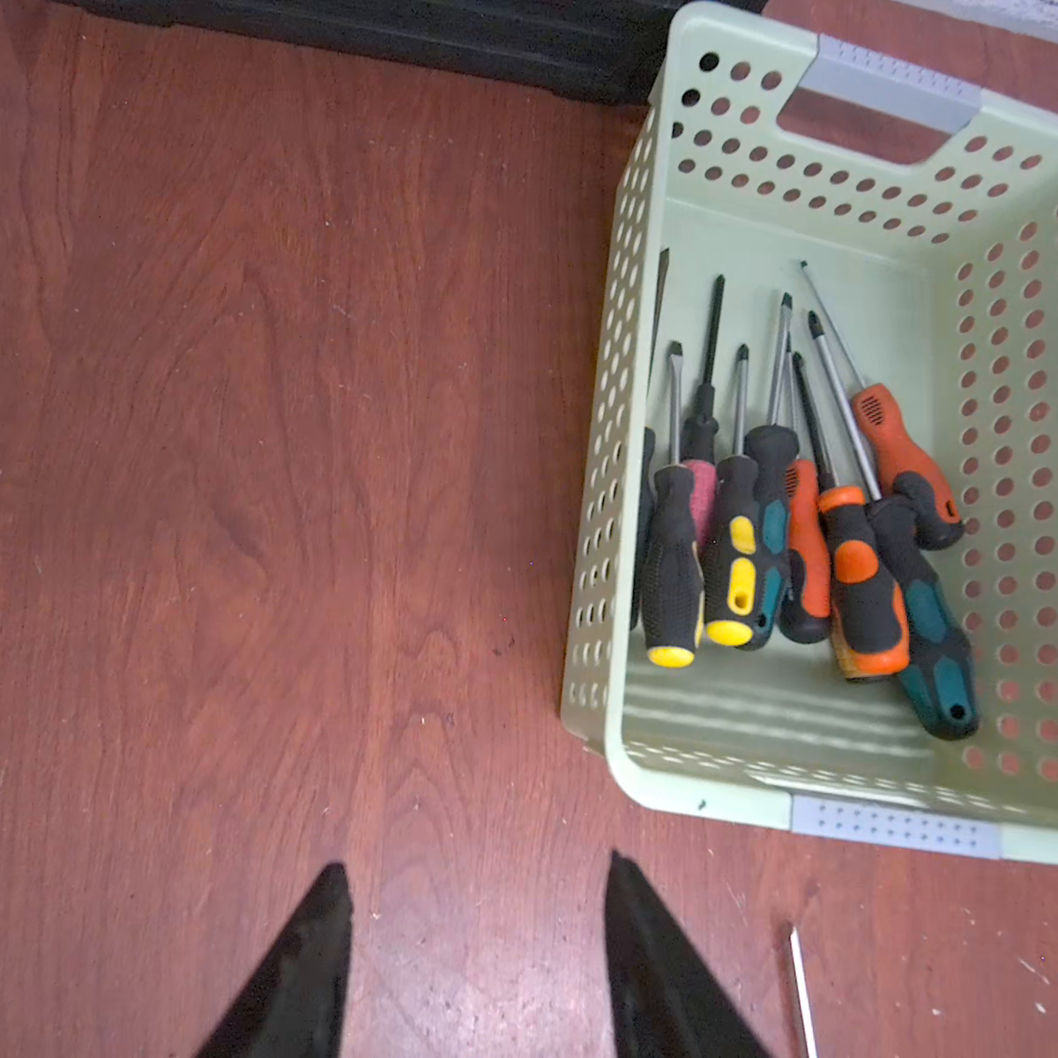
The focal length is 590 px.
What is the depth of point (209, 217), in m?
0.29
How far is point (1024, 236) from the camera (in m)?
0.30
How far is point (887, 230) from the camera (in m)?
0.33
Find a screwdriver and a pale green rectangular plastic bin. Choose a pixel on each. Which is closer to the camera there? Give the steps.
Screwdriver: pixel (911, 475), depth ≈ 29.8 cm
Pale green rectangular plastic bin: pixel (957, 251), depth ≈ 33.0 cm
Comparison: 29.8 < 33.0
Closer: screwdriver
